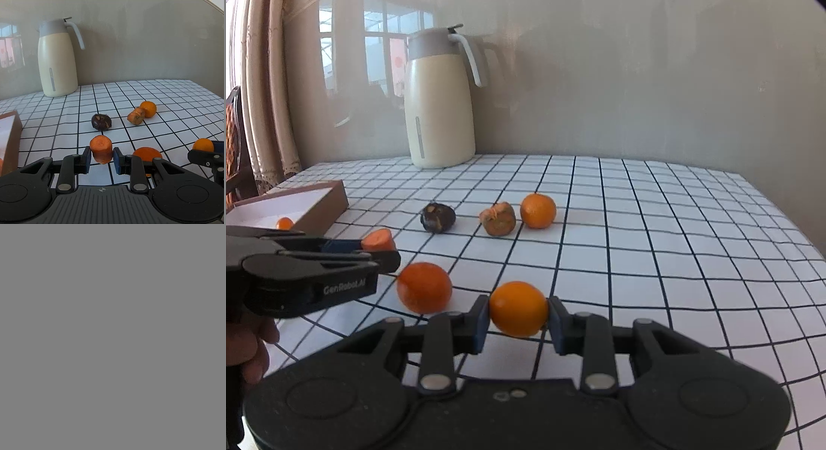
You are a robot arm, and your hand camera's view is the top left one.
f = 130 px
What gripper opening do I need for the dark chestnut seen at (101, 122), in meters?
0.04 m

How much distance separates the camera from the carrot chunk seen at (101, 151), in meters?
Roughly 0.14 m from the viewpoint.

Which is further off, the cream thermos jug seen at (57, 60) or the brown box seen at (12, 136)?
That would be the cream thermos jug.

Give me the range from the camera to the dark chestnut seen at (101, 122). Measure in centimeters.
Looks like 24 cm.

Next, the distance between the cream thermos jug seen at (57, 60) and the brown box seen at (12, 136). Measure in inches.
That's roughly 11 in.

